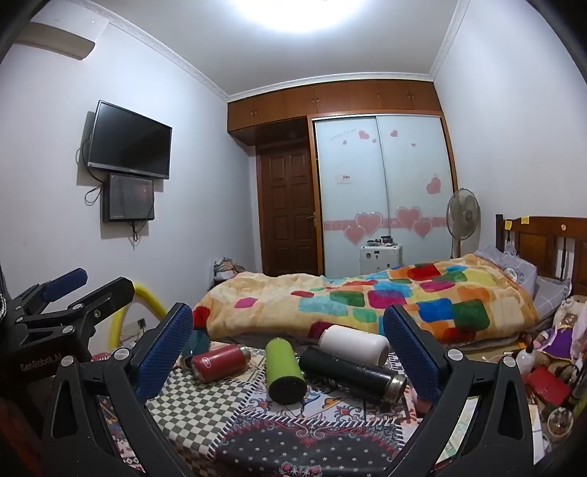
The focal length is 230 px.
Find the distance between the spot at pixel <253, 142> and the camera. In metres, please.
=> 2.973 metres
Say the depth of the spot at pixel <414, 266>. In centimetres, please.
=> 113.4 centimetres
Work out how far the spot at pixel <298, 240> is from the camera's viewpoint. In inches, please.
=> 120.3 inches
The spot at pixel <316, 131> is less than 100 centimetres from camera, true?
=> No
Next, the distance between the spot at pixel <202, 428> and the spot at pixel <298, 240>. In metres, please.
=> 2.840 metres
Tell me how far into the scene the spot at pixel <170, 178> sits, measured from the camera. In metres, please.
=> 1.637 metres
